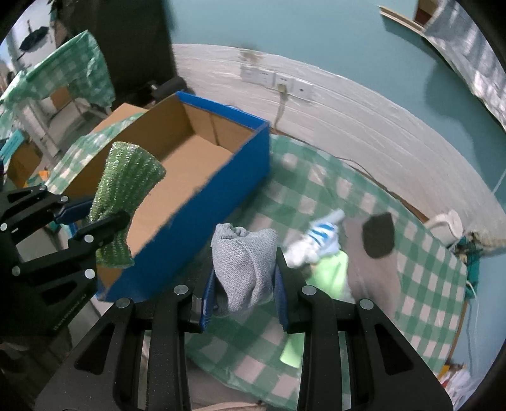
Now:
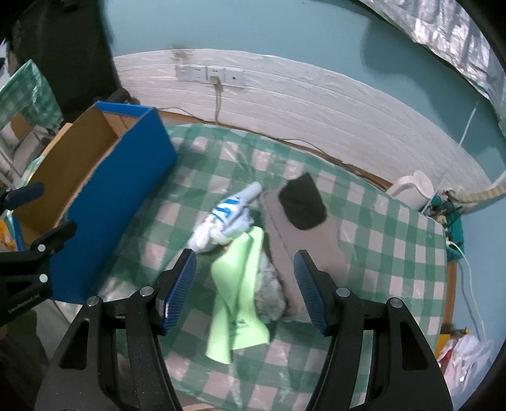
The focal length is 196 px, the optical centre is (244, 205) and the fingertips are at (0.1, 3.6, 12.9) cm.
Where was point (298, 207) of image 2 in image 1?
[374, 239]
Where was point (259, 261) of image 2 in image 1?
[343, 283]
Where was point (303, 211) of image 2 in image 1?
[377, 242]
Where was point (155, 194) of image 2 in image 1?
[248, 204]
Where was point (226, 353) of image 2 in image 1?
[299, 359]
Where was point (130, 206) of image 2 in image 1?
[221, 214]
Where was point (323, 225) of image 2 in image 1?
[388, 256]
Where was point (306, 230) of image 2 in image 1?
[375, 258]
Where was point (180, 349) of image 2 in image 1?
[255, 354]
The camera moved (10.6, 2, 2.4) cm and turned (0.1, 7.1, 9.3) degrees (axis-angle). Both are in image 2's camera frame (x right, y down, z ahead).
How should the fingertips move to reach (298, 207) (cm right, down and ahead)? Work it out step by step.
Same point in image 1: (374, 239)
Lens distortion: too large to triangulate
Depth by eye ~ 23.2 cm
Right of the camera = (x - centre x) * depth / focal length = (298 - 244) * 23.2 / 196 = 6.4 cm
Down from the camera = (y - centre y) * depth / focal length = (207 - 205) * 23.2 / 196 = 0.2 cm
Offset = (right, down, depth) - fingertips = (6.4, 0.2, 23.2) - (0.1, 3.6, 12.9) = (6.3, -3.4, 10.3) cm
Is that point where the fingertips would close? no
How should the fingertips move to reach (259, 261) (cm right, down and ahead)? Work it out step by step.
Same point in image 1: (343, 283)
Lens distortion: too large to triangulate
Depth by eye ~ 22.6 cm
Right of the camera ~ 1.7 cm
Down from the camera ~ 6.8 cm
Offset = (right, down, depth) - fingertips = (1.7, 6.8, 22.6) - (0.1, 3.6, 12.9) = (1.6, 3.2, 9.7) cm
Is that point where the fingertips would close? no
